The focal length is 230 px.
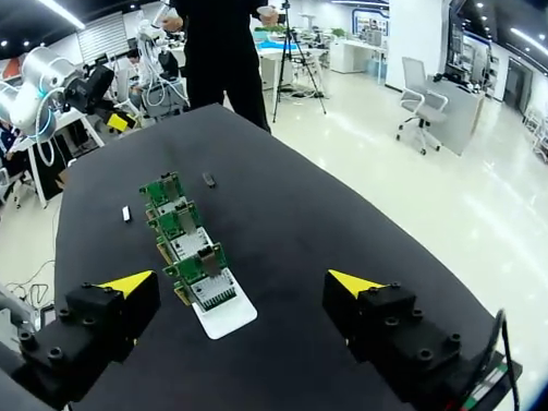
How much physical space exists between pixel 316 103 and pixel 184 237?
301.2cm

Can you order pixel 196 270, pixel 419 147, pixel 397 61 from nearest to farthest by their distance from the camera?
pixel 196 270 < pixel 419 147 < pixel 397 61

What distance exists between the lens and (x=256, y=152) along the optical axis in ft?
1.94

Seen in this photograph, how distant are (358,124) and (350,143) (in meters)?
0.48

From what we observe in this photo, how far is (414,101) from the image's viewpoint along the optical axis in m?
1.89

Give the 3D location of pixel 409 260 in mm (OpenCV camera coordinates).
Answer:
(243, 98, 353)

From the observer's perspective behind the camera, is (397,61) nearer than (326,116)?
No

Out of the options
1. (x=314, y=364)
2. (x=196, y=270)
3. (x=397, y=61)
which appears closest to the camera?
(x=196, y=270)

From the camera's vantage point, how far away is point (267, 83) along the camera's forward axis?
9.437 ft

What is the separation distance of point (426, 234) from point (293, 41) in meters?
2.58

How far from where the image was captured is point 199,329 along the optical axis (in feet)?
0.95

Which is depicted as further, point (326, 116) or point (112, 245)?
point (326, 116)

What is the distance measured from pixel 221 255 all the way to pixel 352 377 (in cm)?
24.4

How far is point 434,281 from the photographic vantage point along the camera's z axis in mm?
315

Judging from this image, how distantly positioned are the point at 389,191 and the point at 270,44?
85.58 inches

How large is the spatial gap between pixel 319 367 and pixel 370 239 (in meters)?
0.24

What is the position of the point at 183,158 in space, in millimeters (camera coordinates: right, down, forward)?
(-248, -129, 593)

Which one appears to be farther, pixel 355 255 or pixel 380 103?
pixel 380 103

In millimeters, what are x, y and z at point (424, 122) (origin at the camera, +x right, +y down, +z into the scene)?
(1732, -895, 2080)

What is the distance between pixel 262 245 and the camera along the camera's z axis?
39.4 cm

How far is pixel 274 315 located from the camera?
1.008 feet

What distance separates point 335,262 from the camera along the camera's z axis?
14.38 inches

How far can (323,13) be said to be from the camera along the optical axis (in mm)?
4621
